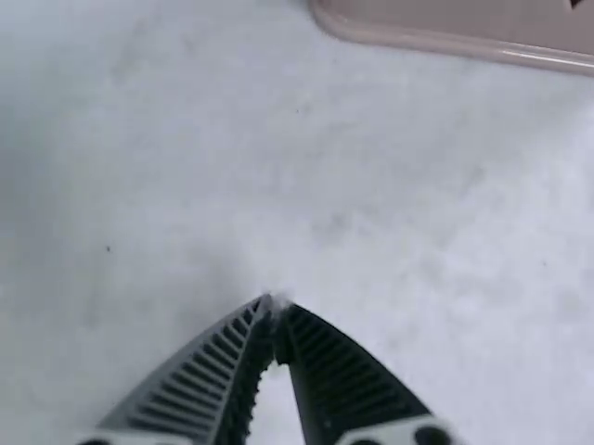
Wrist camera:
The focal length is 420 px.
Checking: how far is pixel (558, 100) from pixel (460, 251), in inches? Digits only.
2.7
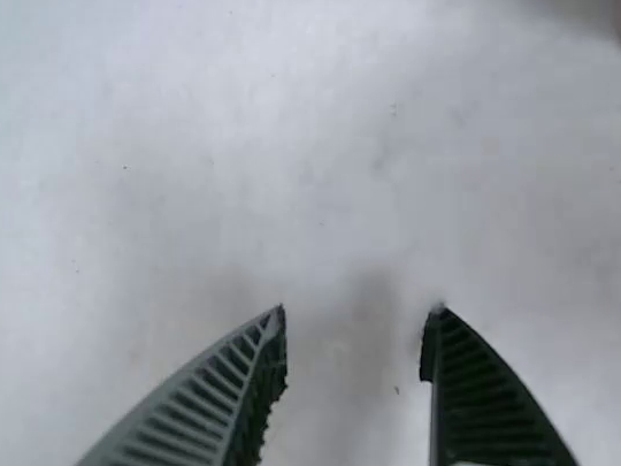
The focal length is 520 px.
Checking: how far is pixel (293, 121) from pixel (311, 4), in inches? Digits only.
1.6
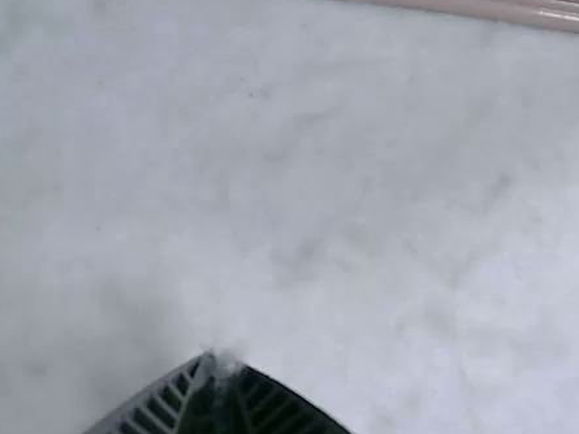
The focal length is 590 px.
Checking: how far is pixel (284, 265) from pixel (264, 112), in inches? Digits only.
1.5
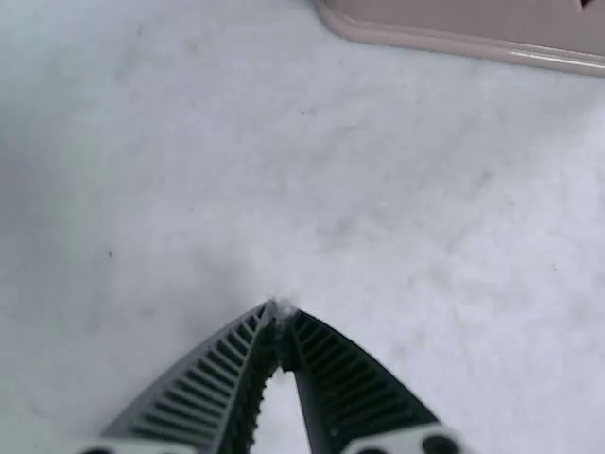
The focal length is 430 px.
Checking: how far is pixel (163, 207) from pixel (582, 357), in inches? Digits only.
5.6
